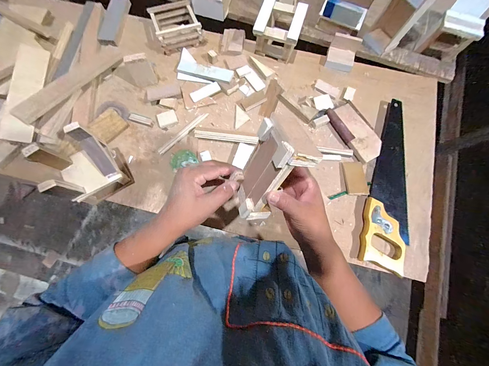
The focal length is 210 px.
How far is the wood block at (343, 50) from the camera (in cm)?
56.9
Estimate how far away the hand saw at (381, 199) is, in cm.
49.5
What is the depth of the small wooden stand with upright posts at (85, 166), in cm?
43.8
